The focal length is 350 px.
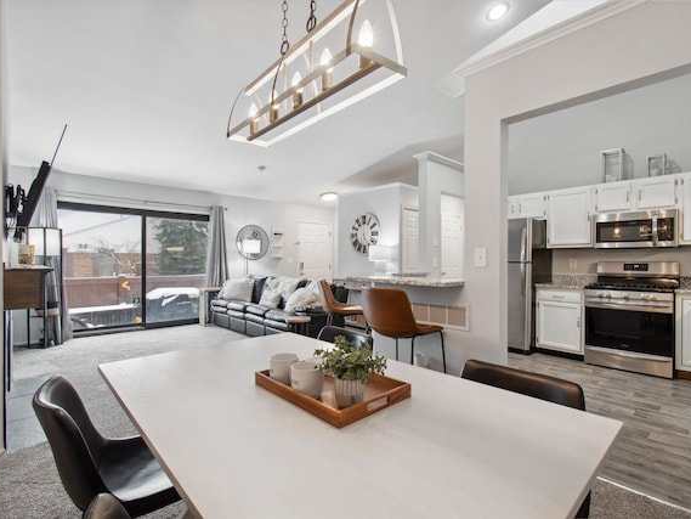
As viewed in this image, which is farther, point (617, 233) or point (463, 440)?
point (617, 233)

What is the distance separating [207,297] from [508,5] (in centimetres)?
592

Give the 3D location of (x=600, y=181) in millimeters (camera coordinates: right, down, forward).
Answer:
(3329, -1012, 4542)

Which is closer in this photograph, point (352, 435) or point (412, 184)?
point (352, 435)

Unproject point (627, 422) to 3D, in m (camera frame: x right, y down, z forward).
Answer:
(2.08, 1.20, 2.57)

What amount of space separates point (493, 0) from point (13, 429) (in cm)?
484

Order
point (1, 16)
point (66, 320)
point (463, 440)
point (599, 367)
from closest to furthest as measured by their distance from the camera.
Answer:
point (463, 440), point (1, 16), point (599, 367), point (66, 320)

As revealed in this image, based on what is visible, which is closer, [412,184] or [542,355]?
[542,355]

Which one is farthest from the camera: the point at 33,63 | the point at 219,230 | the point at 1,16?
the point at 219,230

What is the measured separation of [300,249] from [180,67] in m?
4.85

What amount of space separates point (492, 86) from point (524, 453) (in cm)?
241

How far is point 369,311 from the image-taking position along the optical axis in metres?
2.75

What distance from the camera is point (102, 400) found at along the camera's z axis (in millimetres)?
3026

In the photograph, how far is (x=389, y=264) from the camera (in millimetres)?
6144

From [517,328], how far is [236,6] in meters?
4.56

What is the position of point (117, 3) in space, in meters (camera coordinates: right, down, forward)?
(-1.68, -1.89, 2.65)

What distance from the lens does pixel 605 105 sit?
14.7 ft

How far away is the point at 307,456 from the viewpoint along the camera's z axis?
0.84 meters

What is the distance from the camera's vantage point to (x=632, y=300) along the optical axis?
12.2 ft

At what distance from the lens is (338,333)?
2.12 metres

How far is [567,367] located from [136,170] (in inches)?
249

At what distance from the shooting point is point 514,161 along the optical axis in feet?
17.6

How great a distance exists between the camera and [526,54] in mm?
2290
